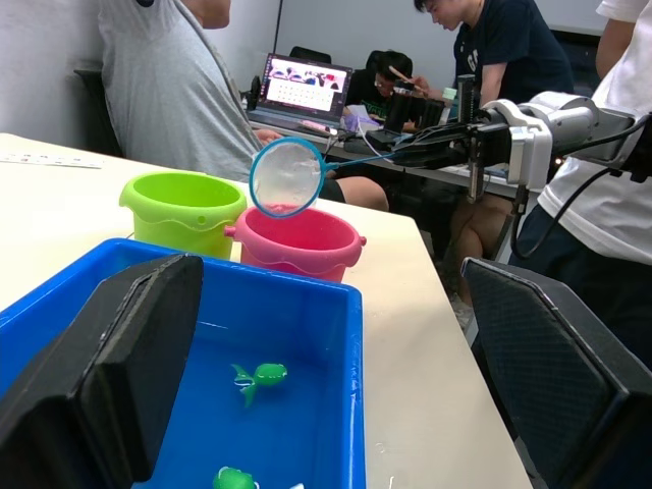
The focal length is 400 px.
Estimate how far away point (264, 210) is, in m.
0.375
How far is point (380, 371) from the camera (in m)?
0.348
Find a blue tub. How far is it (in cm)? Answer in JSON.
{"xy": [300, 433], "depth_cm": 25.2}
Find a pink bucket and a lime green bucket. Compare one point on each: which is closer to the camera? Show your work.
Pink bucket: at (322, 238), depth ≈ 39.8 cm
Lime green bucket: at (181, 209), depth ≈ 35.2 cm
Comparison: 35.2 < 39.8
Closer: lime green bucket
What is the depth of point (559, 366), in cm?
6.4
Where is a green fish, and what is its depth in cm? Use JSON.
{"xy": [268, 374], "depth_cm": 28.3}
